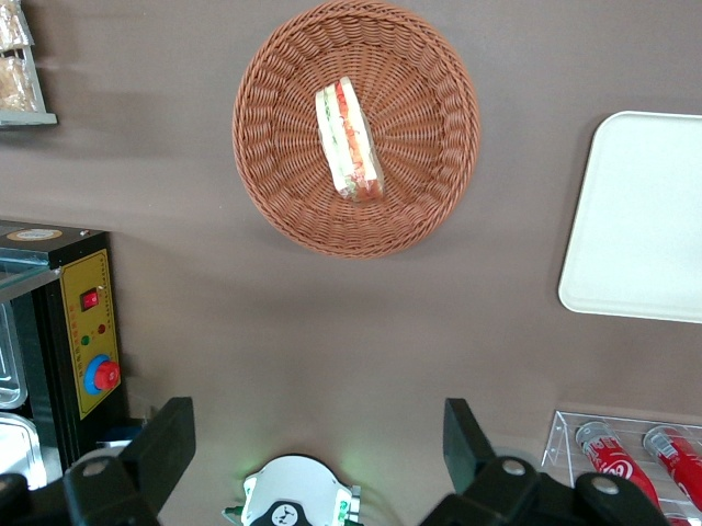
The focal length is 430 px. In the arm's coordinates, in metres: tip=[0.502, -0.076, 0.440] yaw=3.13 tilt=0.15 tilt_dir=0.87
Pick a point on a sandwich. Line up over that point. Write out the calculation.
Sandwich: pixel (349, 141)
Where the gripper would land: (374, 218)
Offset right in the image ≈ -0.023 m
Offset up in the image ≈ 0.099 m
Image right, in the arm's axes = (cos(yaw), sin(yaw)) = (cos(3.13), sin(3.13)) = (-1.000, 0.012)
Image up, in the arm's axes = (-sin(yaw), cos(yaw)) = (-0.012, -1.000)
Move = offset right × image right + offset up × image up = -0.023 × (-1.000, 0.012) + 0.099 × (-0.012, -1.000) = (0.022, -0.099) m
Goal = tip + move = (0.502, -0.076) + (0.022, -0.099) = (0.524, -0.175) m
Distance to move = √(0.022² + (-0.099)²) = 0.101 m
Lined up before moving (within 0.02 m)? 0.101 ≥ 0.02, so no
